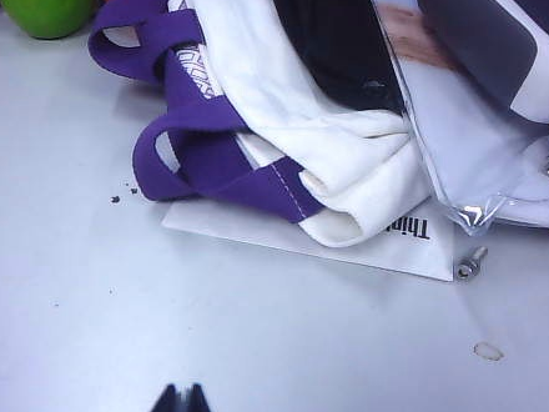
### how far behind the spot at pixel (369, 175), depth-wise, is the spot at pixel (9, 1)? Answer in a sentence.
Relative to the camera, the spot at pixel (9, 1) is deeper than the spot at pixel (369, 175) by 16.5 centimetres.

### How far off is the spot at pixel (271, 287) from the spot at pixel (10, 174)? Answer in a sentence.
The distance of the spot at pixel (10, 174) from the spot at pixel (271, 287) is about 17.9 centimetres.

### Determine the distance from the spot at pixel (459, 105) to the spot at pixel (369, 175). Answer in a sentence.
In the real scene, the spot at pixel (459, 105) and the spot at pixel (369, 175) are separated by 7.6 centimetres, point to point.

